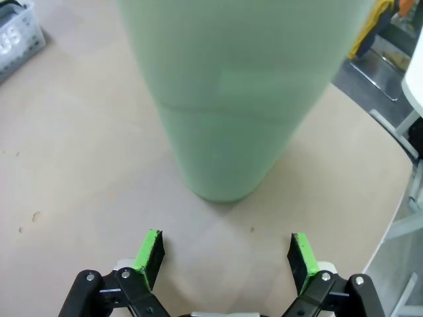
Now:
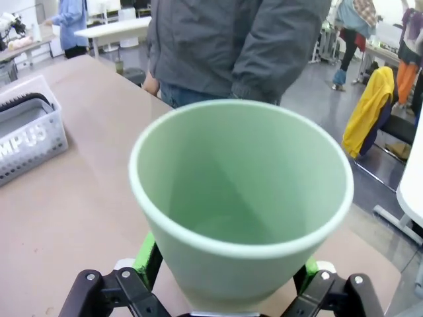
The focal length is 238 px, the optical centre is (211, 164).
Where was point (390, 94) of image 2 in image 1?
[391, 2]
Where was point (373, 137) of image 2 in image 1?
[370, 41]
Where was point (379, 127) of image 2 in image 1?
[378, 33]
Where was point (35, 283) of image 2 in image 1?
[19, 190]
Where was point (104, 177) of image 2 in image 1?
[85, 62]
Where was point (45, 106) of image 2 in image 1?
[17, 9]
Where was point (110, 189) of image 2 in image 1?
[92, 71]
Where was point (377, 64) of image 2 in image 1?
out of view
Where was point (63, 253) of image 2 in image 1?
[45, 148]
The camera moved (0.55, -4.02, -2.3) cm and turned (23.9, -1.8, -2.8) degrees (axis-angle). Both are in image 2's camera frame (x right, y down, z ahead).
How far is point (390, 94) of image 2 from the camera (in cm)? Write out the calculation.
Match in image 1: (391, 2)
Lens distortion: too large to triangulate
Depth by eye ≈ 129.3 cm
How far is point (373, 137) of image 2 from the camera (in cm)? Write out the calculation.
Match in image 1: (370, 41)
Lens distortion: too large to triangulate
Depth by eye ≈ 150.8 cm
